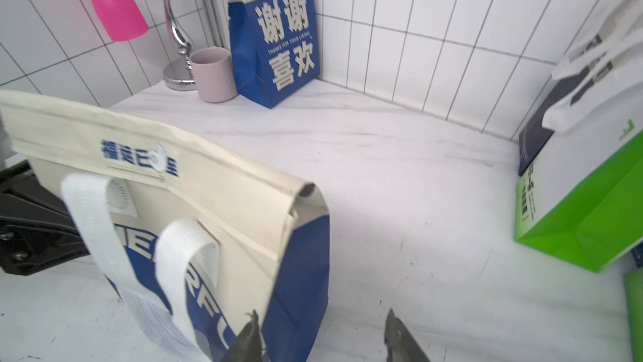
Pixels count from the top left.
From where this photo was taken, how far away is the white handle at [86, 189]?
The camera is 146 mm from the white handle at [86, 189].

Which way is the white handle at [86, 189] from the fingertips, left or right, and how far?
Approximately 133 mm to the left.

Up or down in my own frame, to aim at the white handle at [86, 189]?
Up, toward the white handle at [86, 189].

